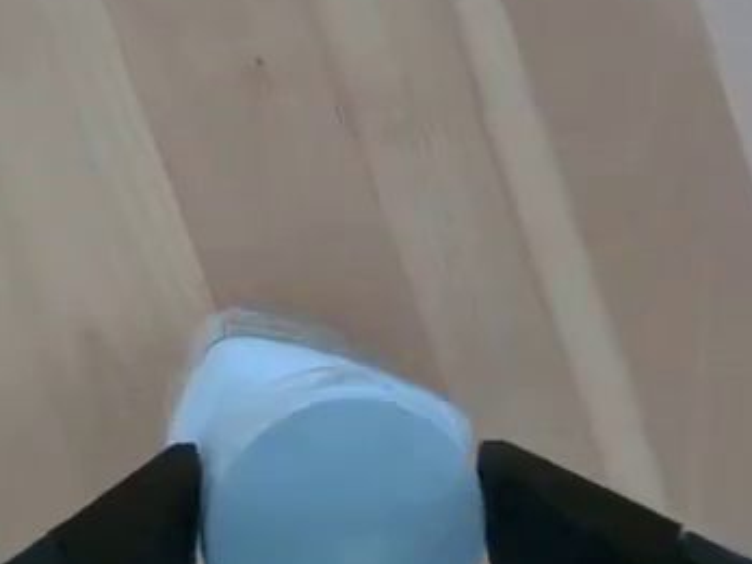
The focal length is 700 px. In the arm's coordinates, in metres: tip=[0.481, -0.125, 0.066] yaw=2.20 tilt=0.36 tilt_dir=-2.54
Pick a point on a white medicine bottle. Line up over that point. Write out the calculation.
White medicine bottle: at (334, 521)
Going straight down, the gripper lands at: (343, 472)
Offset right in the image ≈ -0.003 m
Offset up in the image ≈ -0.003 m
Image right, in the arm's axes = (cos(yaw), sin(yaw)) = (cos(2.20), sin(2.20)) = (-0.589, 0.808)
Image up, in the arm's axes = (-sin(yaw), cos(yaw)) = (-0.808, -0.589)
Move = offset right * image right + offset up * image up = -0.003 * (-0.589, 0.808) + (-0.003) * (-0.808, -0.589) = (0.004, -0.001) m
Target = tip + move = (0.481, -0.125) + (0.004, -0.001) = (0.485, -0.126) m
Distance to move = sqrt(0.004^2 + (-0.001)^2) = 0.004 m
Lined up before moving (within 0.02 m)? 0.004 < 0.02, so yes
